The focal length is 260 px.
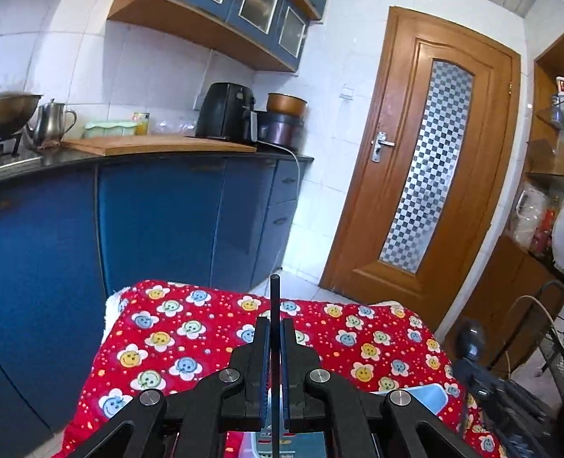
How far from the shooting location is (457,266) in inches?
49.47

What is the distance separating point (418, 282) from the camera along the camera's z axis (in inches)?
54.50

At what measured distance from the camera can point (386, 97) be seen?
1237 mm

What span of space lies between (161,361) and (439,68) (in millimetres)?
1723

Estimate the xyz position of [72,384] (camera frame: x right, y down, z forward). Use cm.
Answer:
(-62.4, 43.7, 46.0)

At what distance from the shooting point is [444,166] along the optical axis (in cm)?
120.0

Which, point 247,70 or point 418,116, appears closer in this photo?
point 418,116

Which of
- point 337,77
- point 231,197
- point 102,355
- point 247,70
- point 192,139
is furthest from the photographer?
point 247,70

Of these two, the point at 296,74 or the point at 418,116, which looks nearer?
the point at 418,116

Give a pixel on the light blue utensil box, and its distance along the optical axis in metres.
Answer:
[429,394], 0.191 metres

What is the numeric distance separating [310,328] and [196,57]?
1355mm

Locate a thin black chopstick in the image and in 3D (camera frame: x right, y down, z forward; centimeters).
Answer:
(275, 306), at (-0.3, 3.7, 11.8)

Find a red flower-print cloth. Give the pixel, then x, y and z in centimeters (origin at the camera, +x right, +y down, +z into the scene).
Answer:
(183,348), at (-13.4, 15.8, 30.2)

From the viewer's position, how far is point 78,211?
0.431 meters

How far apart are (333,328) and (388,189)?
1.151m

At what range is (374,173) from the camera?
1377 millimetres

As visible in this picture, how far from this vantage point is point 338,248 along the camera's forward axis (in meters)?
1.558

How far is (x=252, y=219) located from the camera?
117.9cm

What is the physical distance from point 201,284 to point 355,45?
1582mm

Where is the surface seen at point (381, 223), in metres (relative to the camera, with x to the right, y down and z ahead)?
(0.577, -0.043, 1.419)
